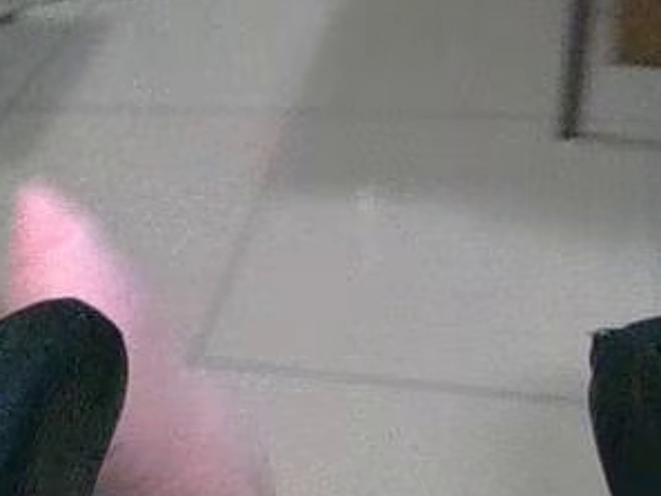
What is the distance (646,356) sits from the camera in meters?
0.089

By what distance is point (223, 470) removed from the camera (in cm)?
83.6

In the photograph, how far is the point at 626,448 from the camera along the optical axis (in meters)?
0.094

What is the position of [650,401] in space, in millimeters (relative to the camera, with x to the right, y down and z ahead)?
(30, 15, 87)

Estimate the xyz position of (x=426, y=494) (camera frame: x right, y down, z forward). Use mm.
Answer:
(96, 252, 923)

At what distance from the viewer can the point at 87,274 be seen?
2.481 ft

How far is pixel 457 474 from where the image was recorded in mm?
936

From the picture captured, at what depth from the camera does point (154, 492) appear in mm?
758

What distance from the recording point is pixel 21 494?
0.220ft

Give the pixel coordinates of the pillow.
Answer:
(148, 430)

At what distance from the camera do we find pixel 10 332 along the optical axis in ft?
0.283
